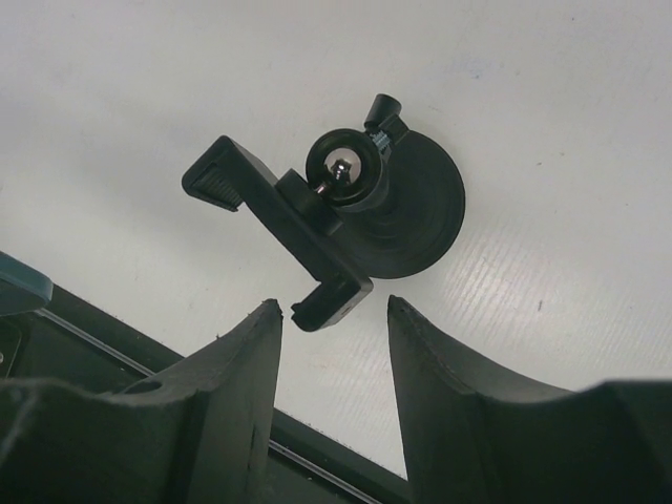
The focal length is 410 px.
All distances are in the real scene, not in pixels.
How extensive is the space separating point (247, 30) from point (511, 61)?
0.206 m

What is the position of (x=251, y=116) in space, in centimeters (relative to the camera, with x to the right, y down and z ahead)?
(-6.9, -11.5, 33.1)

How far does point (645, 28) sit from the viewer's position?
273mm

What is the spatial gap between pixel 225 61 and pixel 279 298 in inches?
7.84

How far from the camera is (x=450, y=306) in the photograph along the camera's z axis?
305 millimetres

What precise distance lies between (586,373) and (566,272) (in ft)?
0.240

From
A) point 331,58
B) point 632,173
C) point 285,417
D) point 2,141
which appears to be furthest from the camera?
point 2,141

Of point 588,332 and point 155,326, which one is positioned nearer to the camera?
point 588,332

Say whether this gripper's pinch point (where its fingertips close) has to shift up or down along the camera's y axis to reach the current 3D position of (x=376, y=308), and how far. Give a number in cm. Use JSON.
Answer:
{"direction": "down", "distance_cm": 2.1}

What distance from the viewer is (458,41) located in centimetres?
29.7

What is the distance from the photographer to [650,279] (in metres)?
0.278

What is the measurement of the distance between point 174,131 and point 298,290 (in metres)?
0.171

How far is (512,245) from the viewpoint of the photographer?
0.295m

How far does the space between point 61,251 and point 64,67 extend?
0.543 feet

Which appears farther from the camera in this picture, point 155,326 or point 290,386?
point 155,326

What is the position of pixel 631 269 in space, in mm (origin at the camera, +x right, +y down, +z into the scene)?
(203, 8, 280)

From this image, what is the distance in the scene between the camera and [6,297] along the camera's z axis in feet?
0.397

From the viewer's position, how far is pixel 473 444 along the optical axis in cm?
5.6

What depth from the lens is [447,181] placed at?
294 millimetres

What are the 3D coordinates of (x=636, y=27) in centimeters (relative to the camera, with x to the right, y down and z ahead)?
(20.2, -15.5, 27.4)

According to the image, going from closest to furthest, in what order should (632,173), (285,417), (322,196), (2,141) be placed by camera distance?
(322,196) → (632,173) → (285,417) → (2,141)

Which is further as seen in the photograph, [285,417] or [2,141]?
[2,141]

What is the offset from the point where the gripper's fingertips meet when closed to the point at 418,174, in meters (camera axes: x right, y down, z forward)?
(0.060, -0.077, 0.146)

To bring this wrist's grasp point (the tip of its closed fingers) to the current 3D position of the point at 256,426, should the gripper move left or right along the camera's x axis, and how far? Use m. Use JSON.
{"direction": "left", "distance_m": 0.019}

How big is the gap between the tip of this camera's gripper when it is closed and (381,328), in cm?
17.5

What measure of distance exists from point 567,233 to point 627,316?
7.0 centimetres

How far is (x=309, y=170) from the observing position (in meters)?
0.145
